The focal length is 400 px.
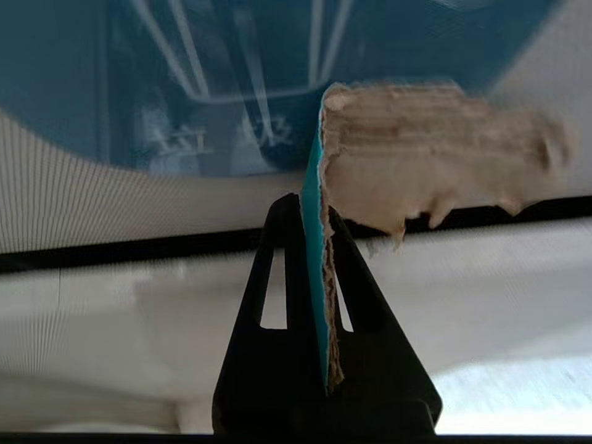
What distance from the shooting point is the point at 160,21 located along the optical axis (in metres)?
0.072

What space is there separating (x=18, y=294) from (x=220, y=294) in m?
0.084

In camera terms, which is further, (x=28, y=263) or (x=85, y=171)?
(x=28, y=263)

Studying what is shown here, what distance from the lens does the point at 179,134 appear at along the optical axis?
101mm

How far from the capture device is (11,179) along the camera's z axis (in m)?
0.108

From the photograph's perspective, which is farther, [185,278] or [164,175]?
[185,278]

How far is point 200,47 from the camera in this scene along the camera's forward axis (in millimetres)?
75

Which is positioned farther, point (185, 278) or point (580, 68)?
point (185, 278)

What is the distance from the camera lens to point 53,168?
4.19 inches

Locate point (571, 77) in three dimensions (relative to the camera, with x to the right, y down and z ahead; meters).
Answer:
(0.067, -0.035, 0.103)

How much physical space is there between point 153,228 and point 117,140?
56 millimetres

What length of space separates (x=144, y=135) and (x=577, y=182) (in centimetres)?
15.4

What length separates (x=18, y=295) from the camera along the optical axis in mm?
159

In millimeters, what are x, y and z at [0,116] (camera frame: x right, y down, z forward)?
(-67, -24, 86)

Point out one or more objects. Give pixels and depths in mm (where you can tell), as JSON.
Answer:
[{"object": "scrap", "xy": [427, 153]}, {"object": "blue sticker", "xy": [57, 92], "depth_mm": 81}]

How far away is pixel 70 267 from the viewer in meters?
0.164

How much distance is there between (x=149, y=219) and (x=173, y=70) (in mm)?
77

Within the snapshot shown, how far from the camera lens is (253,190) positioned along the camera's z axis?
13.4 centimetres
